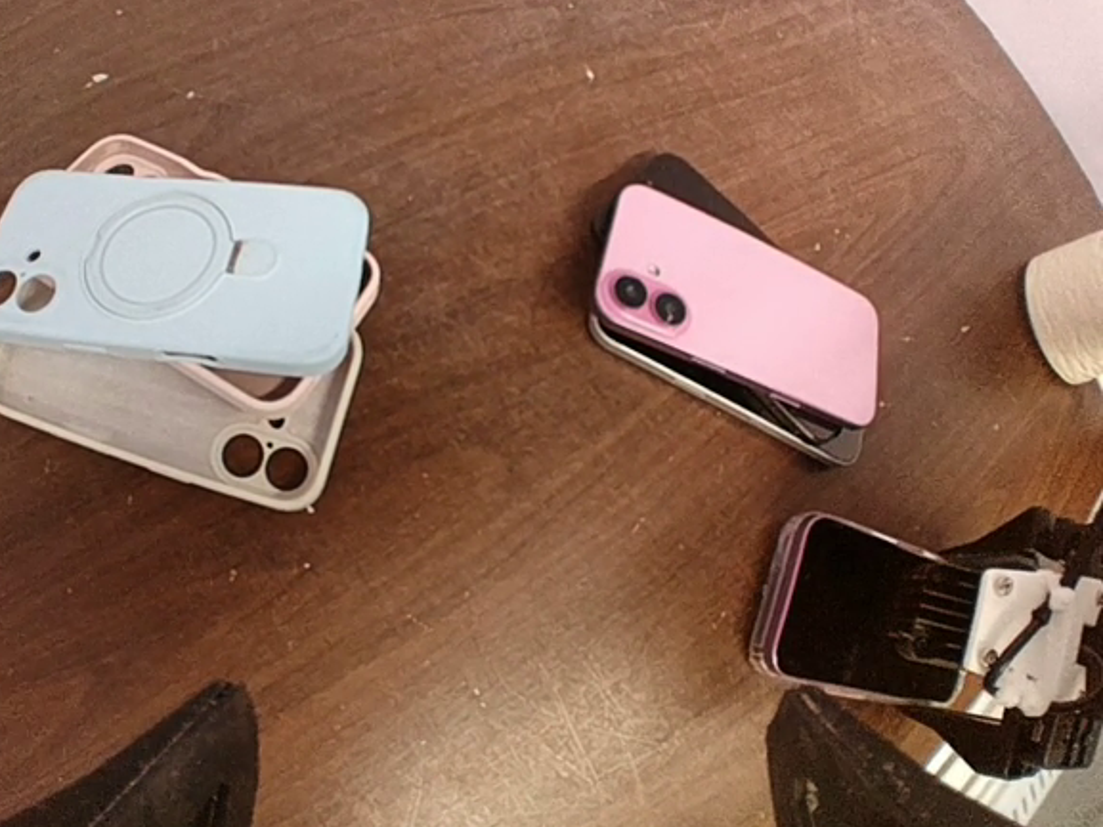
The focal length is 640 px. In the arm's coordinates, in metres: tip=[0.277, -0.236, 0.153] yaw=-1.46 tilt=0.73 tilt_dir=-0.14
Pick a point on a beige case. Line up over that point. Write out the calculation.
Beige case: pixel (268, 396)
Spot straight below the gripper: (432, 641)
Offset right in the image: about -0.066 m
Offset up in the image: about 0.089 m
Image right, in the arm's axes = (cos(yaw), sin(yaw)) = (cos(-1.46), sin(-1.46)) = (0.111, -0.994)
Image up, in the arm's axes = (-sin(yaw), cos(yaw)) = (0.994, 0.111)
Move = offset right * image right + offset up * image up = -0.066 * (0.111, -0.994) + 0.089 * (0.994, 0.111) = (0.081, 0.075) m
Target = tip + move = (0.277, -0.236) + (0.081, 0.075) = (0.358, -0.161) m
Distance to move = sqrt(0.081^2 + 0.075^2) = 0.110 m
Already lined up (within 0.02 m)? 0.110 >= 0.02, so no
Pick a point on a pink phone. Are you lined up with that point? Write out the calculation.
Pink phone: pixel (689, 283)
Spot straight below the gripper: (432, 641)
Offset right in the image: about 0.098 m
Offset up in the image: about 0.142 m
Image right, in the arm's axes = (cos(yaw), sin(yaw)) = (cos(-1.46), sin(-1.46)) = (0.111, -0.994)
Image up, in the arm's axes = (-sin(yaw), cos(yaw)) = (0.994, 0.111)
Move = offset right * image right + offset up * image up = 0.098 * (0.111, -0.994) + 0.142 * (0.994, 0.111) = (0.152, -0.082) m
Target = tip + move = (0.277, -0.236) + (0.152, -0.082) = (0.429, -0.318) m
Distance to move = sqrt(0.152^2 + (-0.082)^2) = 0.173 m
Lined up (within 0.02 m)? 0.173 >= 0.02, so no
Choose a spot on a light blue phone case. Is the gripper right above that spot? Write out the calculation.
Light blue phone case: pixel (226, 274)
Spot straight below the gripper: (432, 641)
Offset right in the image: about -0.080 m
Offset up in the image: about 0.122 m
Image right, in the arm's axes = (cos(yaw), sin(yaw)) = (cos(-1.46), sin(-1.46)) = (0.111, -0.994)
Image up, in the arm's axes = (-sin(yaw), cos(yaw)) = (0.994, 0.111)
Move = offset right * image right + offset up * image up = -0.080 * (0.111, -0.994) + 0.122 * (0.994, 0.111) = (0.112, 0.093) m
Target = tip + move = (0.277, -0.236) + (0.112, 0.093) = (0.389, -0.143) m
Distance to move = sqrt(0.112^2 + 0.093^2) = 0.146 m
Lined up (within 0.02 m)? 0.146 >= 0.02, so no
